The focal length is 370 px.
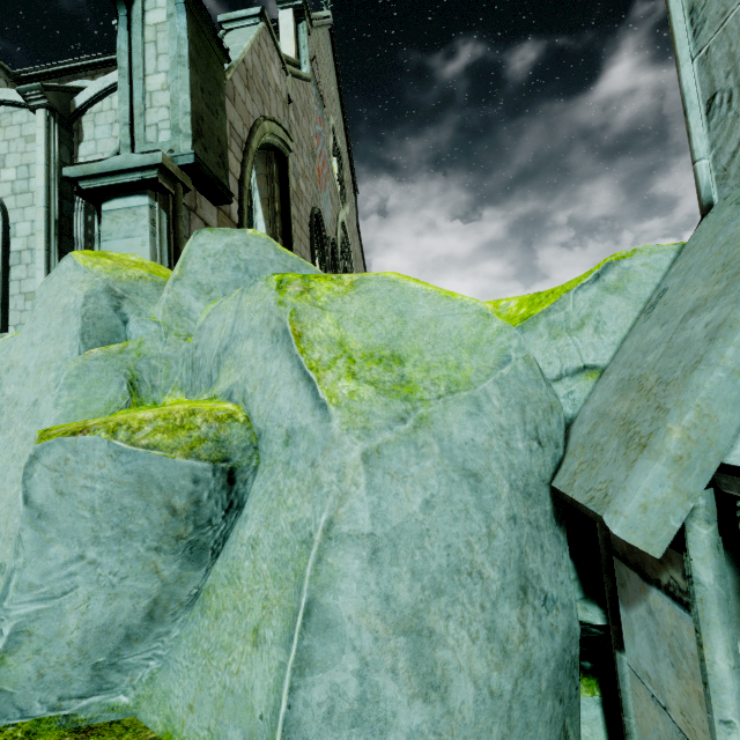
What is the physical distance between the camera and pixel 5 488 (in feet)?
9.98

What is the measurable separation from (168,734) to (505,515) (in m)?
1.63

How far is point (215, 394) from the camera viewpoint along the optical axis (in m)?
2.24

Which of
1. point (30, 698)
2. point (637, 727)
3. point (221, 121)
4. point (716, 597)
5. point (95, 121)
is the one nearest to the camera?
point (716, 597)

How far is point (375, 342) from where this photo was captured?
193 cm

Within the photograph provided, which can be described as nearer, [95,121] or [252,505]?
[252,505]

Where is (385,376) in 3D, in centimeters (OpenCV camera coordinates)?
(7, 3, 174)

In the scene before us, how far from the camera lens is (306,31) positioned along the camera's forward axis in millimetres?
12742

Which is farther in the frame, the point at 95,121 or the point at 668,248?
the point at 95,121

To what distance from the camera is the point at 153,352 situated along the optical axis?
3.18m

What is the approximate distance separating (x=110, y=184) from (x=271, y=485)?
4.31 meters

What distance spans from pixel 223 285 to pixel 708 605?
3784 millimetres

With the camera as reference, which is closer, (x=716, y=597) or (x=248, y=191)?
(x=716, y=597)

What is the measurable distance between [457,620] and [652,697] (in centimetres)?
102

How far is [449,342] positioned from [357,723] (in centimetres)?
155

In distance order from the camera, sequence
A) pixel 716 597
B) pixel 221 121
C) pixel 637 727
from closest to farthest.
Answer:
pixel 716 597, pixel 637 727, pixel 221 121

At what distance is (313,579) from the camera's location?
136 cm

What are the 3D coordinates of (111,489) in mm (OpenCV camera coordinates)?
(-1091, 505, 1562)

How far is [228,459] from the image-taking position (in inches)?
67.1

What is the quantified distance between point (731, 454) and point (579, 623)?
1.34 m

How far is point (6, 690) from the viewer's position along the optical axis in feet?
4.74

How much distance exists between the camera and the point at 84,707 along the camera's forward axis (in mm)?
1534

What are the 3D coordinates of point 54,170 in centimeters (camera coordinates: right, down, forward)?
(-824, -522, 968)
